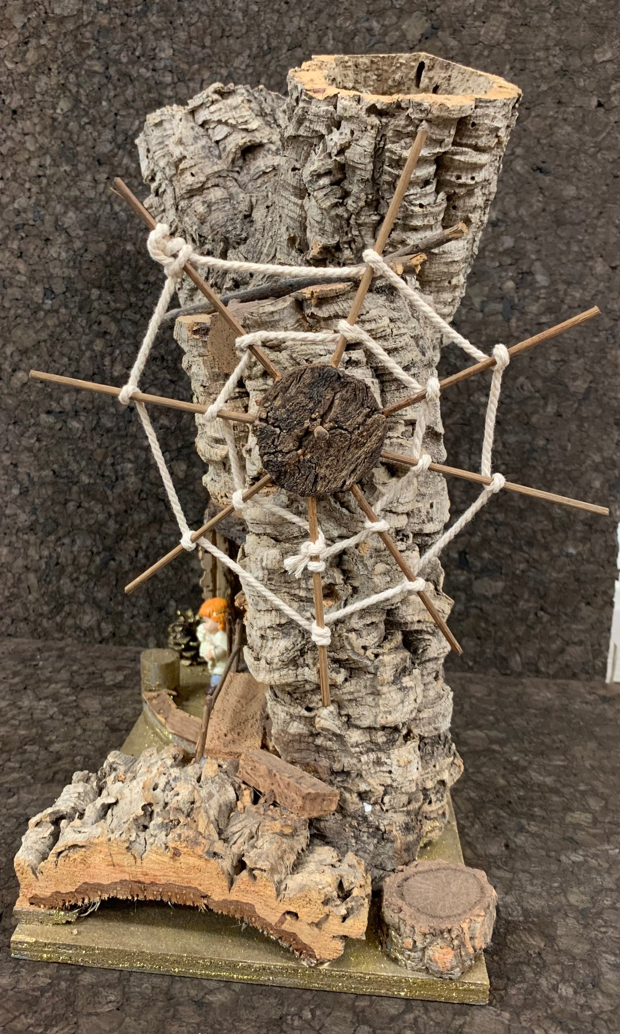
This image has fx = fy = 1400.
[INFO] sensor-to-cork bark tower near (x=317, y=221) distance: 47.8 centimeters
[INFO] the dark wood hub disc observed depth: 44.0 centimeters
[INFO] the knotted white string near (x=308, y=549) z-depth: 45.9 centimeters
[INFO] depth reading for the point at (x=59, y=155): 65.8 centimeters
